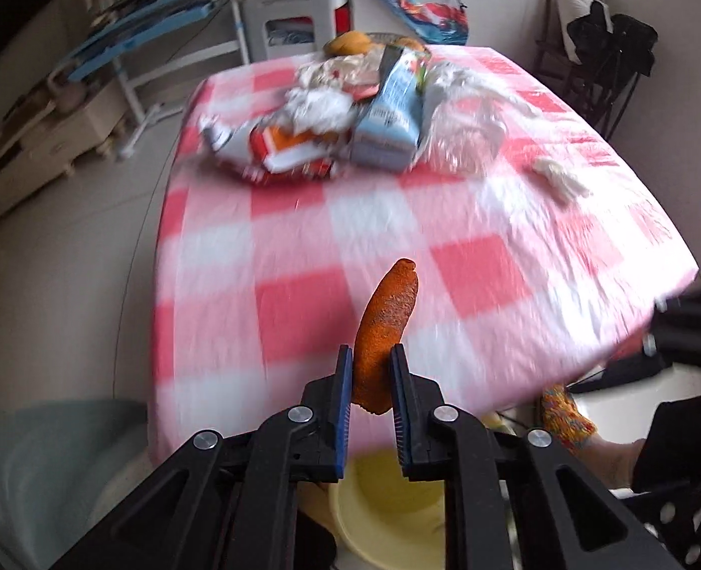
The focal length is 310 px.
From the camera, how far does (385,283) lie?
144 mm

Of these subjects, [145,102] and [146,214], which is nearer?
[146,214]

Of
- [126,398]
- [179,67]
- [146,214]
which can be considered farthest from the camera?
[179,67]

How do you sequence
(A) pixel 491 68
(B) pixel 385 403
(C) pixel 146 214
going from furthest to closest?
(C) pixel 146 214 > (A) pixel 491 68 > (B) pixel 385 403

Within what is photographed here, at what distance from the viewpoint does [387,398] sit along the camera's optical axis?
0.361 ft

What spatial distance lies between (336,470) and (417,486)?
498 mm

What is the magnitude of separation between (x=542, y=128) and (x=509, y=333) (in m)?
0.266

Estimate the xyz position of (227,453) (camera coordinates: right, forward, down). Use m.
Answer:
(-0.032, 0.066, 0.043)

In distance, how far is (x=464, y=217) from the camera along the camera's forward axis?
0.212 meters

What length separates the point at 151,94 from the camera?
1.137m

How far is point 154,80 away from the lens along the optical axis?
1076 millimetres

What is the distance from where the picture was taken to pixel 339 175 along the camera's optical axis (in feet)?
0.779

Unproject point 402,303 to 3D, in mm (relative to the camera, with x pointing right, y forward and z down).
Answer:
(23, 136, 8)

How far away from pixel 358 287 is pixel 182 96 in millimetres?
1658

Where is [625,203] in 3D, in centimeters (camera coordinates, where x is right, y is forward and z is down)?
(28.1, 21.6, -8.3)

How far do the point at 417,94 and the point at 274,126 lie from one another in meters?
0.119

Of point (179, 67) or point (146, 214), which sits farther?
point (179, 67)

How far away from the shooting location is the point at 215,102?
0.313 metres

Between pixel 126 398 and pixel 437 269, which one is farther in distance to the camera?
pixel 126 398

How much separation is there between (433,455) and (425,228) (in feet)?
0.550

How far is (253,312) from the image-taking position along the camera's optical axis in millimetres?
181

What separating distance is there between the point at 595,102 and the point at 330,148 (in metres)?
1.517

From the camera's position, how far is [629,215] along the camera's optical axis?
209 mm
